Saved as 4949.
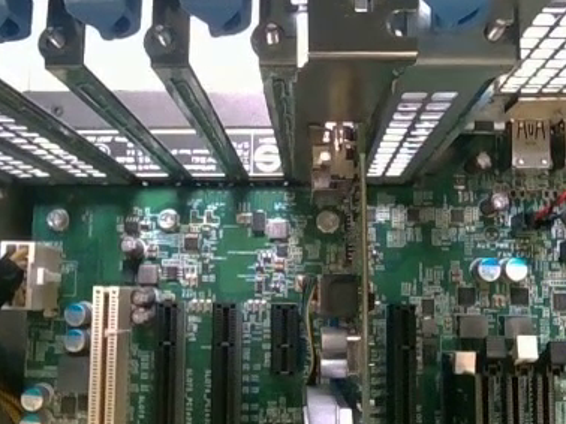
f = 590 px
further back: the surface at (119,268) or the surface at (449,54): surface at (119,268)
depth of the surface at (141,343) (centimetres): 21.0
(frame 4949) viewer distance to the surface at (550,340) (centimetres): 18.9
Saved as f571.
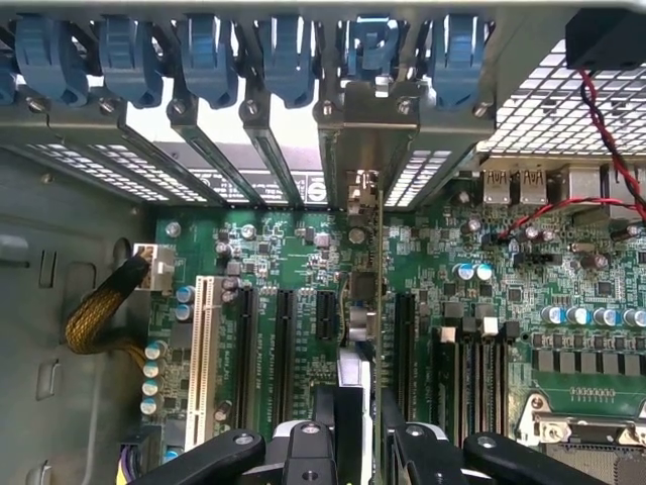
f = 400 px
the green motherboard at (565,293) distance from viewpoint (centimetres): 20.5
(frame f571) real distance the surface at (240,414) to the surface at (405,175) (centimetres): 14.6
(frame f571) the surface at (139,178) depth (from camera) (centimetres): 16.4
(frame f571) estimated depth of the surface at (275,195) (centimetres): 19.4
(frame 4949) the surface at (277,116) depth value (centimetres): 14.2
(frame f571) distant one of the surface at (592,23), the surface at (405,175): surface at (405,175)
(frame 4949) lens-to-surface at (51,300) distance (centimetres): 20.9
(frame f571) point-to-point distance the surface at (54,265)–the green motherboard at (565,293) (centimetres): 23.8
